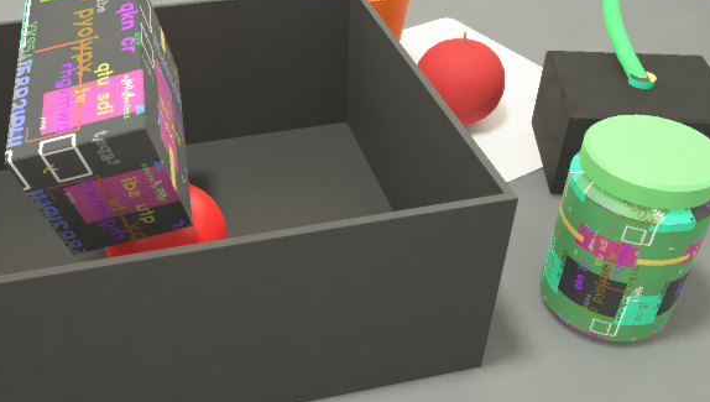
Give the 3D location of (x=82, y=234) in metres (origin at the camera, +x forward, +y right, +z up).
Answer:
(0.362, -0.142, -0.018)

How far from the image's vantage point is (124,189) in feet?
1.127

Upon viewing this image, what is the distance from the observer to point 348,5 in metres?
0.527

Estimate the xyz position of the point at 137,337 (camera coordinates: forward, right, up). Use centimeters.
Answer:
(31.6, -9.8, -6.2)

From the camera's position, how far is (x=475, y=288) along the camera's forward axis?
362 mm

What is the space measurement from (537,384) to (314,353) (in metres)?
0.128

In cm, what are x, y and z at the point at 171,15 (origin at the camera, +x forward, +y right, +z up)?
(49.1, -12.9, 13.1)

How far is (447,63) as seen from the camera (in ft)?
1.819

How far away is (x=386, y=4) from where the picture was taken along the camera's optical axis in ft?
1.841

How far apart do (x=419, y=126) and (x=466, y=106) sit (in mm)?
146

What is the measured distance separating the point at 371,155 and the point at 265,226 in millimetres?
103

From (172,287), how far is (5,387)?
3.65 inches

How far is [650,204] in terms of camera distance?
1.186ft

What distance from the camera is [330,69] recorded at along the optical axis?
0.556 meters

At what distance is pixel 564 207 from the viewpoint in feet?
1.326

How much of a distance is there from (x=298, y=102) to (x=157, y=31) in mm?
171

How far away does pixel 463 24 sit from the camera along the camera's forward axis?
0.753 metres
